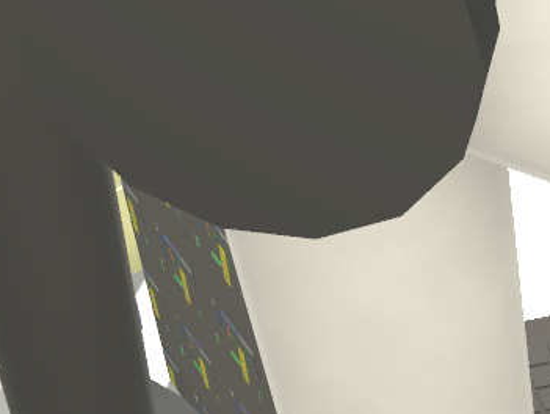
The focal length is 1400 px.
The distance between the lens and point (320,336) is thirty-two centimetres.
The distance between the lens and point (141,388) is sixty centimetres.
The distance between the lens and point (243,33) is twenty-five centimetres.
The distance between the lens and point (268,215) is twenty-eight centimetres.
The distance between the lens and point (137,199) is eighty centimetres.
